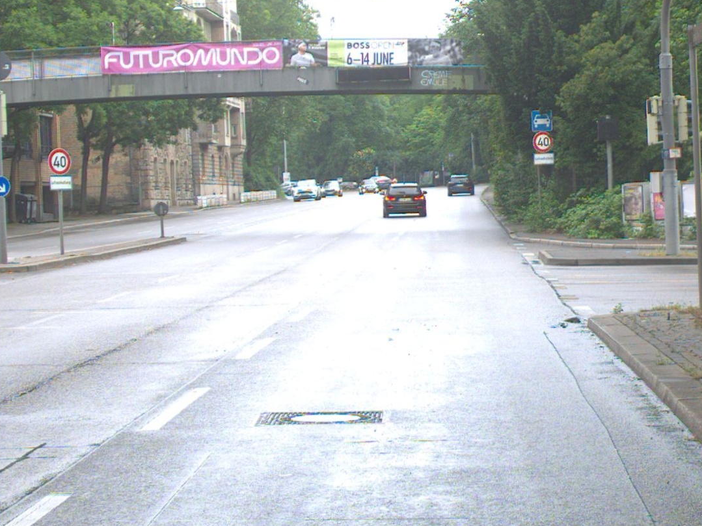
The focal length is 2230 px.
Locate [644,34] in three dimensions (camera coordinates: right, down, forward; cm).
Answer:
(795, -616, 6011)

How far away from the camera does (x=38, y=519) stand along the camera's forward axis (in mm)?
10375

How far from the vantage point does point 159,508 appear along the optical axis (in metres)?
10.6

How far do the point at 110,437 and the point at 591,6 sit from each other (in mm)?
51120

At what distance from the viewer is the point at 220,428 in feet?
46.8

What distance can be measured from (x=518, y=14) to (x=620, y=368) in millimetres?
48115

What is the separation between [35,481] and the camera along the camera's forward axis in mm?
11867

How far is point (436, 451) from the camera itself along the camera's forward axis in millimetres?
12926

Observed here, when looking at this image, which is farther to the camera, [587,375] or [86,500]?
[587,375]

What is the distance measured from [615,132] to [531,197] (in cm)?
882

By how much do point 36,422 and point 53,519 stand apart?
4867mm

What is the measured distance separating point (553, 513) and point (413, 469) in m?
1.72

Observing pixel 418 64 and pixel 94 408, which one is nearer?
pixel 94 408

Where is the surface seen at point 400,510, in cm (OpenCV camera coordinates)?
(24, 116, 1057)

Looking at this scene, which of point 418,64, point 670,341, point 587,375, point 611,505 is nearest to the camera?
point 611,505

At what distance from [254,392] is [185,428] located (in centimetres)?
233

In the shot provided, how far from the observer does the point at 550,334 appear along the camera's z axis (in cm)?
2229

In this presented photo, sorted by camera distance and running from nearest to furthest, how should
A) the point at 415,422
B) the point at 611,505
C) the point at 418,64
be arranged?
the point at 611,505 → the point at 415,422 → the point at 418,64

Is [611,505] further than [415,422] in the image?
No

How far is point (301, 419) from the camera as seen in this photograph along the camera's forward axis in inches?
579

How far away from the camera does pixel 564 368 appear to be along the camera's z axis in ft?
60.9

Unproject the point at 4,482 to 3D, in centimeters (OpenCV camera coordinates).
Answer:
(-182, 115, 1186)

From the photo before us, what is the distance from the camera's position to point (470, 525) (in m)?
10.2
